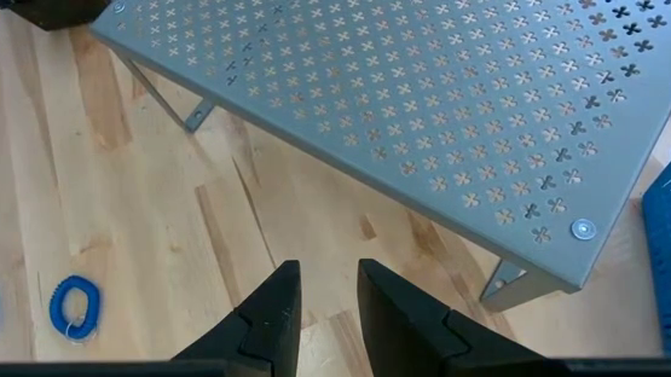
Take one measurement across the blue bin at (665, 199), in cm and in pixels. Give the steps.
True size ≈ 12.6 cm
Opposite edges: (664, 169), (664, 351)
Size in pixels = 351 - 169 = 182 px
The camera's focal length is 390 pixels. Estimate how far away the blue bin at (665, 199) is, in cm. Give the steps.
Distance from the camera = focal length × true size / size in pixels = 390 × 12.6 / 182 = 27.0 cm
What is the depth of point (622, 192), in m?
0.177
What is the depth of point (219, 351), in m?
0.060
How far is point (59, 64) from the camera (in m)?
0.453
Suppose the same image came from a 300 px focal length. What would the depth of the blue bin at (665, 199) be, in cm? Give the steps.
Distance from the camera = focal length × true size / size in pixels = 300 × 12.6 / 182 = 20.8 cm
